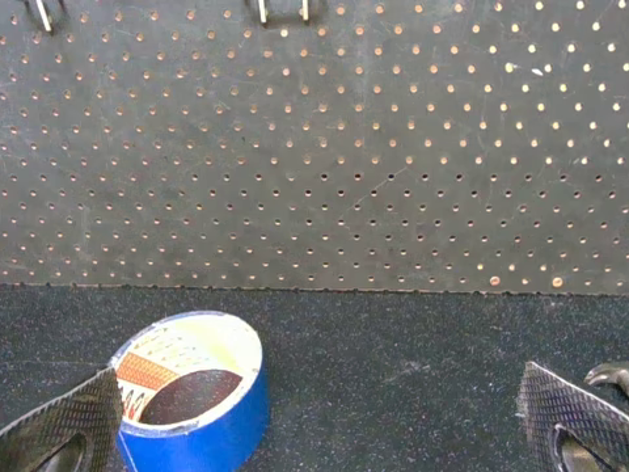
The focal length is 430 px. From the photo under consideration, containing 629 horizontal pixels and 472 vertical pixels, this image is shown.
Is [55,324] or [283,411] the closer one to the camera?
[283,411]

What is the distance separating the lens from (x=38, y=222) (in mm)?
372

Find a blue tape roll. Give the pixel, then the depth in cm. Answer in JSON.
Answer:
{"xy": [193, 395], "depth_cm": 28.4}

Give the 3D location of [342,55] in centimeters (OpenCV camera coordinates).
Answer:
(1.9, -12.2, 29.0)

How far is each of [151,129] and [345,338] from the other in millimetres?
216

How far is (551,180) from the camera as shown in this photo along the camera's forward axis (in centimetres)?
31.3

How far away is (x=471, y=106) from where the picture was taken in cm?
29.6

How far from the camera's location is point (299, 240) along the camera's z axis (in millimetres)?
355

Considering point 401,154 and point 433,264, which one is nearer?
point 401,154

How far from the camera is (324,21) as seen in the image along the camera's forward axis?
0.282m

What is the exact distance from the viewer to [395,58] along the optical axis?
0.944 feet

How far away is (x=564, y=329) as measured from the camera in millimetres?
319

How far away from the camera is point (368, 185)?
0.328 meters

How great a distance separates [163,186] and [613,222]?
352 millimetres

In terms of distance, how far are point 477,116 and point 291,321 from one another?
20.6cm

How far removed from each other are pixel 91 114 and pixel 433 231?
0.278 meters

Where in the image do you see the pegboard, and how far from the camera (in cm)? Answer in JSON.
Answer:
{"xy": [323, 146], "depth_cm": 31.9}

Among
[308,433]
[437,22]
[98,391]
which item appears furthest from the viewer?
[437,22]

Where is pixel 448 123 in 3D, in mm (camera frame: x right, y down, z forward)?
(95, -79, 303)
